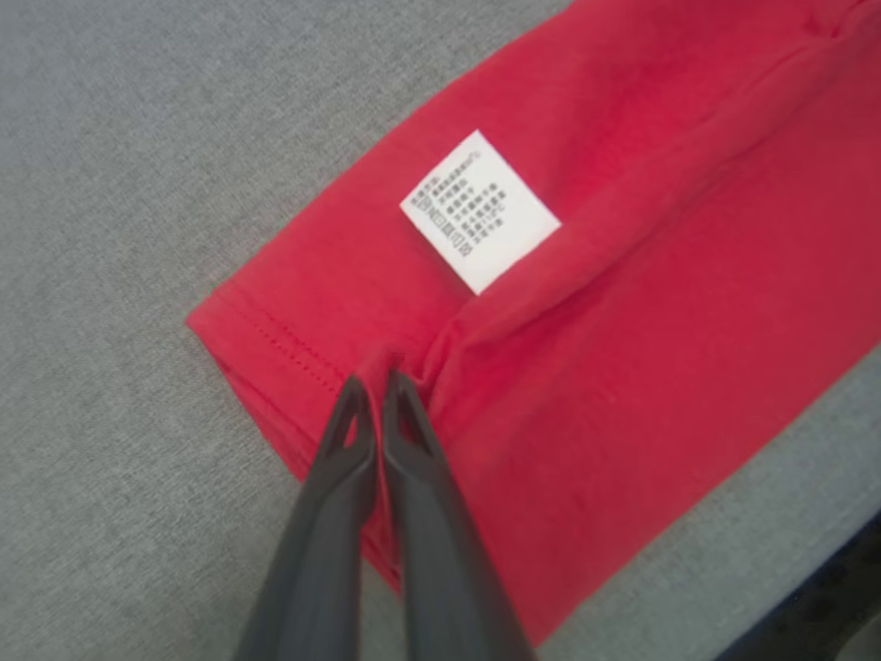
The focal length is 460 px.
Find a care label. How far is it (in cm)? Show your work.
Location: (479, 212)
Opposite edges: (436, 166), (518, 260)
Size in the image = sqrt((518 - 436)^2 + (260 - 166)^2) = 125 px
Actual size: about 3.2 cm
Distance from the camera = focal length * actual size / size in the image = 460 * 3.2 / 125 = 11.8 cm
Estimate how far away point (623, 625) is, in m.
0.118
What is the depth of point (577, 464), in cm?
11.9
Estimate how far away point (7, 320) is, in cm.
15.1
